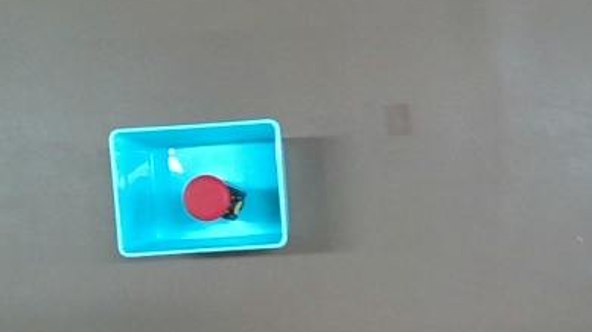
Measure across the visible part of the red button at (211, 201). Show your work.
Physical size: about 4.0 cm
Endpoints: (201, 222), (222, 179)
Apparent size = sqrt((222 - 201)^2 + (222 - 179)^2) = 48 px
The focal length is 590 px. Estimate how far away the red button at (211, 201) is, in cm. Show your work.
Depth = focal length * physical size / apparent size = 590 * 4.0 / 48 = 49.2 cm
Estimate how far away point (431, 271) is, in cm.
57.9
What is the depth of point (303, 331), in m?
0.58
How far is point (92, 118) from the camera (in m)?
0.57
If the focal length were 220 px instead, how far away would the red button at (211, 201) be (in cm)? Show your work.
Depth = focal length * physical size / apparent size = 220 * 4.0 / 48 = 18.3 cm
